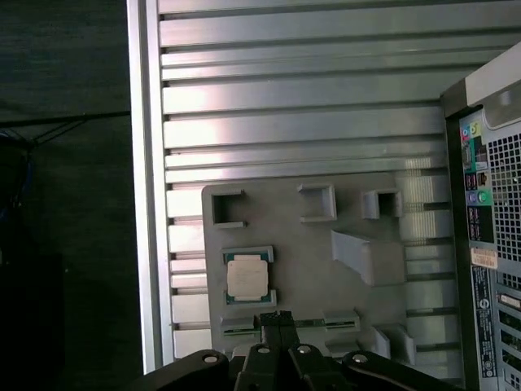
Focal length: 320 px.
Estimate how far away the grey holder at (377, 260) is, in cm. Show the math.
True size ≈ 2.9 cm
Edge pixels: (364, 280), (371, 240)
Size in pixels = √((371 - 364)² + (280 - 240)²) = 41 px
Distance from the camera = focal length · true size / size in pixels = 320 · 2.9 / 41 = 22.6 cm
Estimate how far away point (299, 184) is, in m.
0.363
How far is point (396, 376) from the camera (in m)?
0.096
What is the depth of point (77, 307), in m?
1.199
